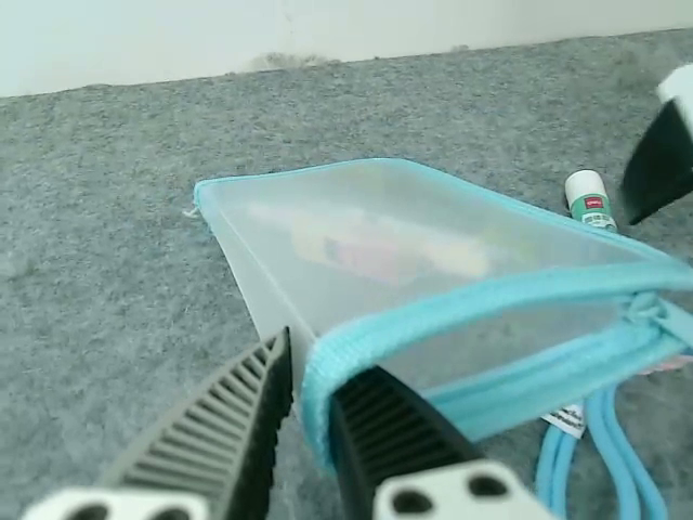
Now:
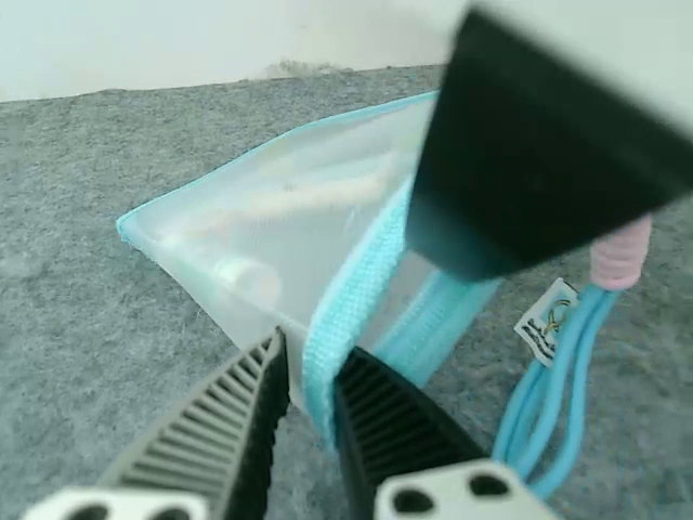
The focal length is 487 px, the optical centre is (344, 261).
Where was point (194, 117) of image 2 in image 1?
[180, 111]
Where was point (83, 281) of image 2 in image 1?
[70, 279]
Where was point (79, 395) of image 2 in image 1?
[67, 394]
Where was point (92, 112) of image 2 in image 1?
[76, 108]
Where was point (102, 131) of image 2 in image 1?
[86, 127]
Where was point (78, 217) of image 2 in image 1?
[63, 214]
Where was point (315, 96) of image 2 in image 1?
[302, 89]
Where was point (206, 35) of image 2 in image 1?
[190, 28]
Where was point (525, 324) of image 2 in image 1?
moved
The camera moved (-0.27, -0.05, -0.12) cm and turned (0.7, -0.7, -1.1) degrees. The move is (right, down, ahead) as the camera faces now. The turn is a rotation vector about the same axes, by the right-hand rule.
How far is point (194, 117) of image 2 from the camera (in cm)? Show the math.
Match in image 1: (180, 111)
Lens distortion: small
With the camera's turn undone = (180, 111) rotated by (-0.7, 0.7, 1.1) degrees = (190, 115)
Disparity in x = 190 − 194 = -4 px, too small to triangulate
Estimated depth ≈ 38.9 cm
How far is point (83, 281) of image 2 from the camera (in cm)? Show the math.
Match in image 1: (70, 279)
Lens distortion: small
With the camera's turn undone = (70, 279) rotated by (-0.7, 0.7, 1.1) degrees = (77, 280)
Disparity in x = 77 − 83 = -6 px, too small to triangulate
Estimated depth ≈ 27.1 cm
